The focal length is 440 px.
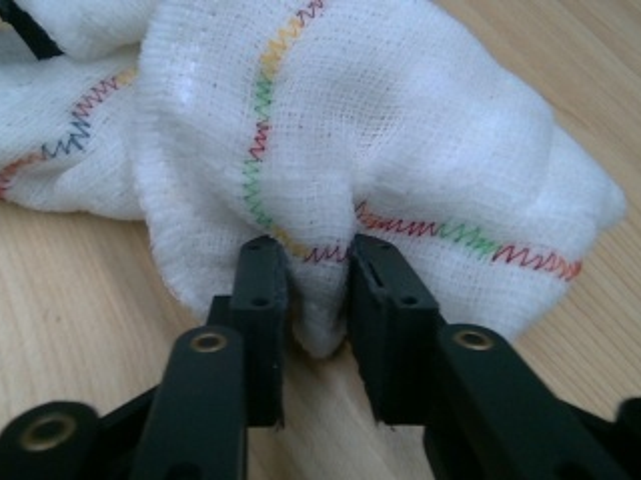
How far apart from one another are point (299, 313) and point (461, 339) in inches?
1.38

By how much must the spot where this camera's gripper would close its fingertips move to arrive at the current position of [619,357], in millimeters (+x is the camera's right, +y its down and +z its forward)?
(90, 28, 24)

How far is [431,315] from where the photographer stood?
0.07 meters

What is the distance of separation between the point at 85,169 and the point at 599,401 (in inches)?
5.71

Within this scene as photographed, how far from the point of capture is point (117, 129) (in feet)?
0.29

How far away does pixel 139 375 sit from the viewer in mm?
98

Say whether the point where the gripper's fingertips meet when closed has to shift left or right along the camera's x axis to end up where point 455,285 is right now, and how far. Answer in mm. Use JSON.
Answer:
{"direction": "right", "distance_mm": 30}

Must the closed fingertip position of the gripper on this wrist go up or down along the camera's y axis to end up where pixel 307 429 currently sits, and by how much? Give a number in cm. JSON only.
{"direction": "down", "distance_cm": 3.8}

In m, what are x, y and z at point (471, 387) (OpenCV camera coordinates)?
(0.020, 0.019, 0.059)

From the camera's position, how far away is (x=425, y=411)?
0.07 m

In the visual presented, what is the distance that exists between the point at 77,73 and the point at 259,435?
0.298ft

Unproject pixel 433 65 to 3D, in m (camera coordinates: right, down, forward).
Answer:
(0.022, -0.034, 0.086)

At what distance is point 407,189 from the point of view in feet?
0.29

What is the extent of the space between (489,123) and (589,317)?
3.33 inches

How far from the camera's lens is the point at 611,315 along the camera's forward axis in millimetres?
143

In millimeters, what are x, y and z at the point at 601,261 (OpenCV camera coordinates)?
(93, 7, 153)

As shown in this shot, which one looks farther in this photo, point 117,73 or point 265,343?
point 117,73

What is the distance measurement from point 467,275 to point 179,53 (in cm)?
7.3

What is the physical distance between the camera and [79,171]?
0.286 ft

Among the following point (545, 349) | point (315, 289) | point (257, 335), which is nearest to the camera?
point (257, 335)

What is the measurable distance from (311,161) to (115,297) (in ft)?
0.20

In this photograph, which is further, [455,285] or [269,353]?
[455,285]

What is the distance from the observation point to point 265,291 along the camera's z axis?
0.234ft

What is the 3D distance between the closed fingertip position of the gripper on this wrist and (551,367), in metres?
0.07

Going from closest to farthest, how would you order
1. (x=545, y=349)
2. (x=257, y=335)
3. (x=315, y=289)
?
(x=257, y=335)
(x=315, y=289)
(x=545, y=349)

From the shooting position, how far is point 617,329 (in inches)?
5.56

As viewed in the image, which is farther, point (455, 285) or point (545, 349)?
point (545, 349)
